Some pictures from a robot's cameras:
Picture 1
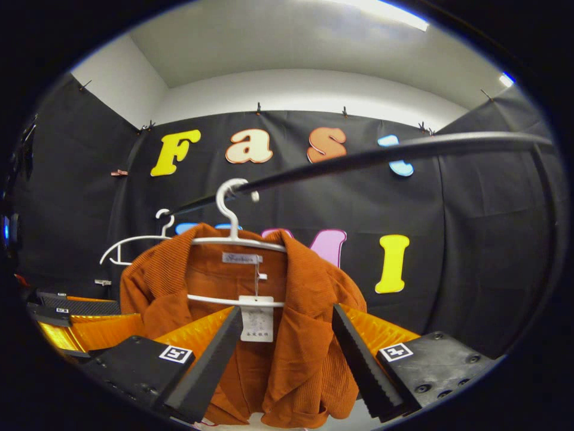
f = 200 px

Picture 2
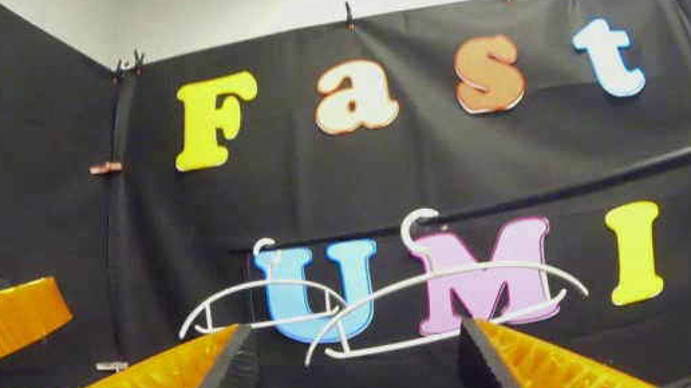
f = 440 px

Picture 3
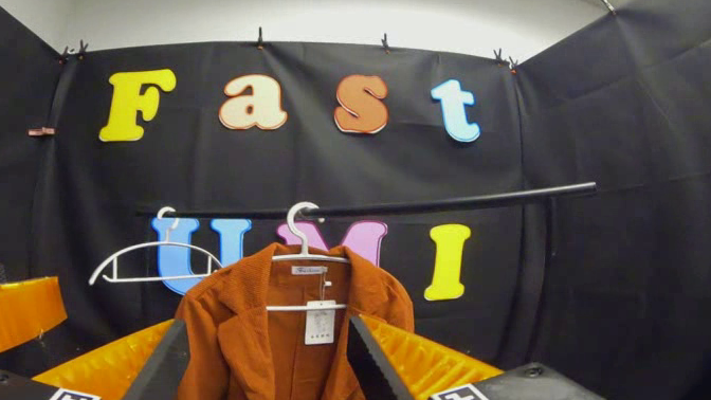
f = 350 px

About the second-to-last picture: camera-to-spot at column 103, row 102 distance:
1228 mm.
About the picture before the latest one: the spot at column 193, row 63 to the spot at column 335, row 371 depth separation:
239 mm.
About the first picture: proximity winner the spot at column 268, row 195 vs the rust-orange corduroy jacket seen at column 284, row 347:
The rust-orange corduroy jacket seen at column 284, row 347.
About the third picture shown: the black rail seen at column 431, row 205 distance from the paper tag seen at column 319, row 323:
290 mm.
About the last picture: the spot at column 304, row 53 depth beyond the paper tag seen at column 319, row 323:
603 mm.
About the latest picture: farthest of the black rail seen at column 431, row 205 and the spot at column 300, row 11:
The spot at column 300, row 11.
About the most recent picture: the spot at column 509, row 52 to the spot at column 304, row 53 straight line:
1039 mm.
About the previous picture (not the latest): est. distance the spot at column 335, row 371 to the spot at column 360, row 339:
122 mm.
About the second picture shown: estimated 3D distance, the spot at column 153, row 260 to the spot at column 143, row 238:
79 mm.
